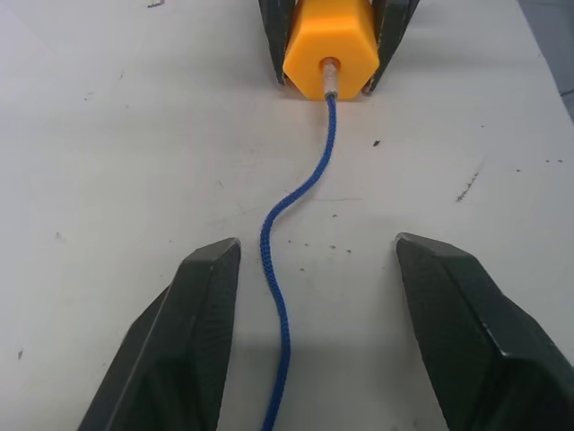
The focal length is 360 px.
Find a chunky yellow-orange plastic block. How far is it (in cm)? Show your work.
Position in the image: (332, 29)
Edges: (286, 49), (376, 49)
Size in the image = 376 − 286 = 90 px
Physical size ≈ 2.8 cm
Distance = focal length × physical size / size in the image = 360 × 2.8 / 90 = 11.2 cm
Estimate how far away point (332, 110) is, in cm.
11.5
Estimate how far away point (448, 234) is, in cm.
10.5
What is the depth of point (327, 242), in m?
0.104
